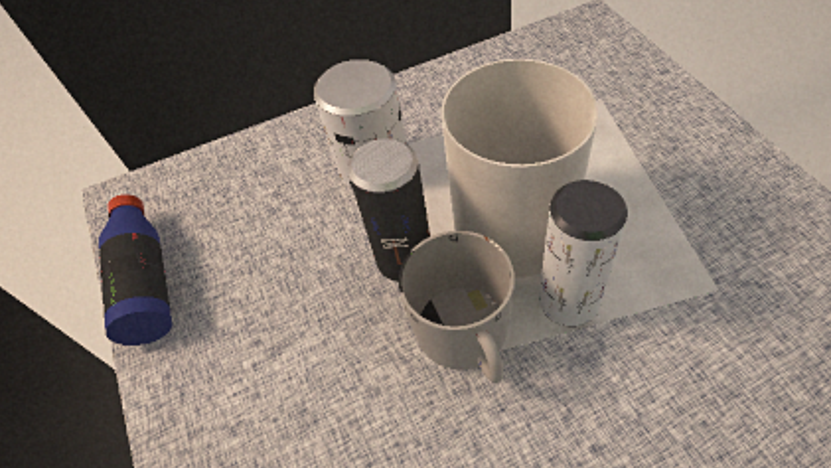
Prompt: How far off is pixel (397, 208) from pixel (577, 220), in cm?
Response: 13.5

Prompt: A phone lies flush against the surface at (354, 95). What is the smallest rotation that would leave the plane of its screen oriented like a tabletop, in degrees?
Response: 0

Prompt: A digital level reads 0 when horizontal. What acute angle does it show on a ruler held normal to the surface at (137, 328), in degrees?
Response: 0

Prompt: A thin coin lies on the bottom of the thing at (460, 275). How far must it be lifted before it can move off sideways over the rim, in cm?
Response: 7.7

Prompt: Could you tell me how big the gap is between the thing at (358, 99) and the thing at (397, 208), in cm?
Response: 6.0

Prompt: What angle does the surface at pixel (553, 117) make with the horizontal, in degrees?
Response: 89

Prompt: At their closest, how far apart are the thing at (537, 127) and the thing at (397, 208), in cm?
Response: 2.4

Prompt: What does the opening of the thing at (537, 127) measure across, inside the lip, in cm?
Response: 11.3

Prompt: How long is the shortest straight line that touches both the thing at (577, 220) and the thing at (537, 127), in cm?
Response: 0.9

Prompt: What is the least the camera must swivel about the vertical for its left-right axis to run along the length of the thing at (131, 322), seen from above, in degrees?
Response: 70

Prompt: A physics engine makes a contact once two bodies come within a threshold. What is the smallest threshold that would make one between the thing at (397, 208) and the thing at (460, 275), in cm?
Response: 1.8

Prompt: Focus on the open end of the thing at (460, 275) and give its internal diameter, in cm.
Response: 8.1

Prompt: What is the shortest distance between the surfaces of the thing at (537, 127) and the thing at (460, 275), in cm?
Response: 1.6

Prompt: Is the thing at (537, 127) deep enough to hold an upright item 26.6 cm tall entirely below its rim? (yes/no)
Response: No

